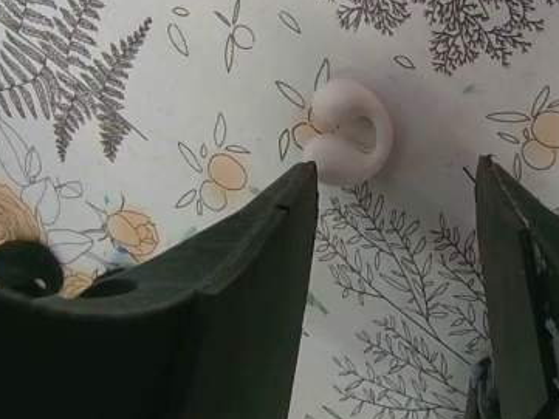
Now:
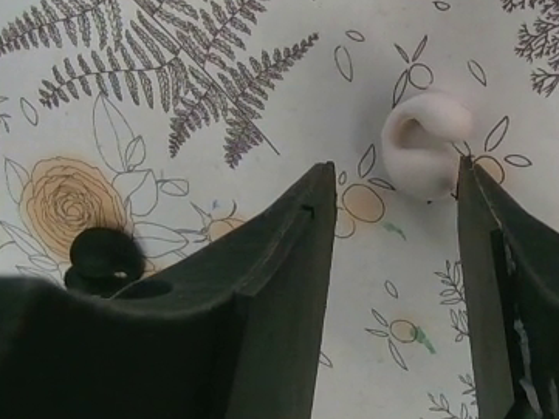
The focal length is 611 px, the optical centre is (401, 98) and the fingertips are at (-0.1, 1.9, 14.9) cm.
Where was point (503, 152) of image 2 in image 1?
[332, 95]
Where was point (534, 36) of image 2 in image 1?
out of view
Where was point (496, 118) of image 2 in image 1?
[317, 62]
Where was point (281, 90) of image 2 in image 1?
[134, 77]
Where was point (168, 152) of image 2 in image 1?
[58, 157]
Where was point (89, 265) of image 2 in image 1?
[5, 274]
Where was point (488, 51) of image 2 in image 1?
out of view
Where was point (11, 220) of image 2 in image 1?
out of view
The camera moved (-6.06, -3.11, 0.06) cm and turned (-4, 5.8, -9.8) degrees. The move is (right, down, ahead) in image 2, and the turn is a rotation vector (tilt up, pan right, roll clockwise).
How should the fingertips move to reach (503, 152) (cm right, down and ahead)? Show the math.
Match in image 1: (332, 95)
Lens distortion: small
Without the rotation = (332, 95) rotated by (4, -5.8, 9.8) degrees = (274, 35)
Shift in x = 274 - 503 = -229 px
Pixels from centre = 274 - 401 = -127 px
Depth = (focal length * move right - pixels from centre * move ahead) / shift = (611 * (-6.06) - (-127) * 0.06) / (-229) = (-3702.66 - (-7.62)) / (-229) = -3695.04 / (-229) = 16.1 cm
Right of the camera = (x - centre x) * depth / focal length = (503 - 401) * 16.1 / 611 = 2.7 cm
Down from the camera = (y - centre y) * depth / focal length = (152 - 98) * 16.1 / 611 = 1.4 cm
Offset = (right, down, depth) - fingertips = (2.7, 1.4, 16.1) - (-0.1, 1.9, 14.9) = (2.8, -0.5, 1.2) cm
Would the fingertips close on that exact spot? maybe
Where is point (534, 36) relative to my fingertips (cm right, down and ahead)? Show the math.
Match in image 1: out of view, so can't triangulate
Depth ~ 15.1 cm
Right of the camera = (x - centre x) * depth / focal length = (534 - 401) * 15.1 / 611 = 3.3 cm
Down from the camera = (y - centre y) * depth / focal length = (36 - 98) * 15.1 / 611 = -1.5 cm
Offset = (right, down, depth) - fingertips = (3.3, -1.5, 15.1) - (-0.1, 1.9, 14.9) = (3.4, -3.4, 0.2) cm
Would the fingertips close on that exact spot? no
